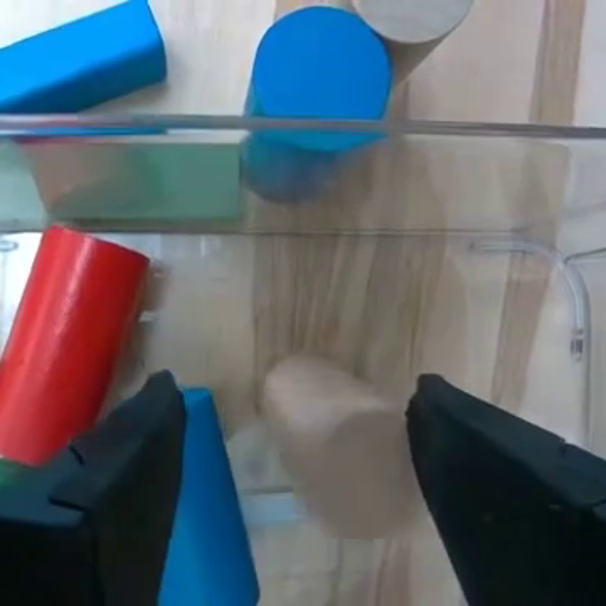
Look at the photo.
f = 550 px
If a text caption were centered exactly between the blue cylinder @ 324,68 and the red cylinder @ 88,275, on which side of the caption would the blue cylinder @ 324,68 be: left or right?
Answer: right
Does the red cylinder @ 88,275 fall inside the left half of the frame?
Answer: yes
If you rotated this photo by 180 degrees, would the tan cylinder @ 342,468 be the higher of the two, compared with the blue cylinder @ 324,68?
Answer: yes
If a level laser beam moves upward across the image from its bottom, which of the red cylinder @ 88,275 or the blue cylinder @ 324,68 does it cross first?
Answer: the red cylinder
